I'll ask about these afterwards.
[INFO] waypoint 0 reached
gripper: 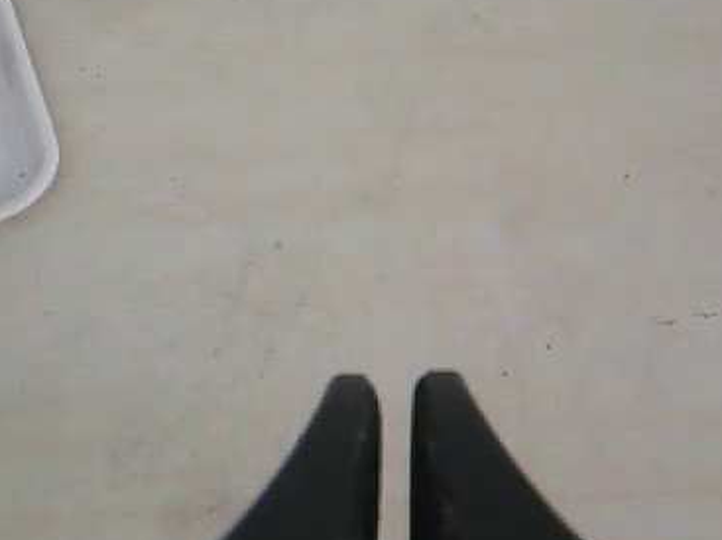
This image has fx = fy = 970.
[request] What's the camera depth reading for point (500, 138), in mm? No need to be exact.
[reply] 455 millimeters from the camera.
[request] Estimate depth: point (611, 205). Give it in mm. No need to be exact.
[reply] Its depth is about 428 millimeters.
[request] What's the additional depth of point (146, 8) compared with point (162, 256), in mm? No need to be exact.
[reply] Looks like 78 millimeters.
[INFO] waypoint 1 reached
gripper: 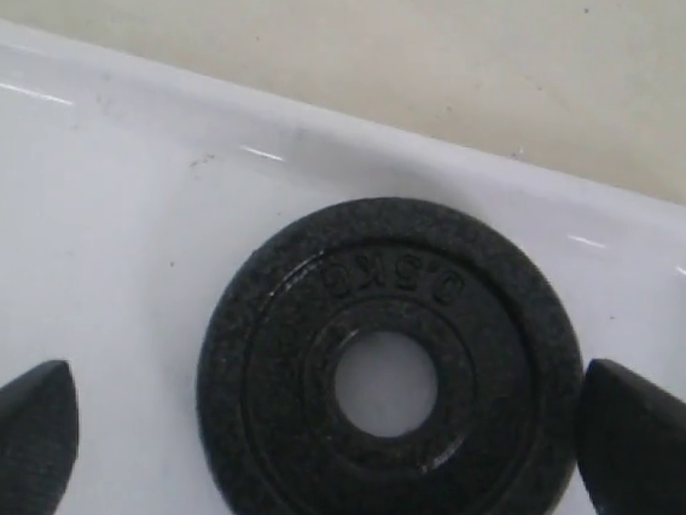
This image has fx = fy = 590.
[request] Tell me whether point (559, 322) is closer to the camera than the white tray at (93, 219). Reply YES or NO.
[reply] YES.
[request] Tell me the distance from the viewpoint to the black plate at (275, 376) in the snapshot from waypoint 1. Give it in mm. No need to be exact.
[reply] About 129 millimeters from the camera.
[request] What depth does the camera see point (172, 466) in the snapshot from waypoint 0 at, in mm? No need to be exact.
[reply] The depth is 411 millimeters.
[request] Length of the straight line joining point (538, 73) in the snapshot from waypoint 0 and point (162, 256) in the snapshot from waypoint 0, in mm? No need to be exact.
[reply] Around 201 millimeters, point to point.
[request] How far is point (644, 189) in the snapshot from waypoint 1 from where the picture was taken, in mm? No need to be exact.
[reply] I'd say 147 millimeters.
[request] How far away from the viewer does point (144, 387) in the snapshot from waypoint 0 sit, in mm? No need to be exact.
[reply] The camera is 430 millimeters from point (144, 387) in the snapshot from waypoint 0.
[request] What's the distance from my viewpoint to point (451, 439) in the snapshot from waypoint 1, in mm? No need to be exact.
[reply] 126 millimeters.
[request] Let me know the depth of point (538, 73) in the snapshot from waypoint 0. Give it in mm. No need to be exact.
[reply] Approximately 469 millimeters.
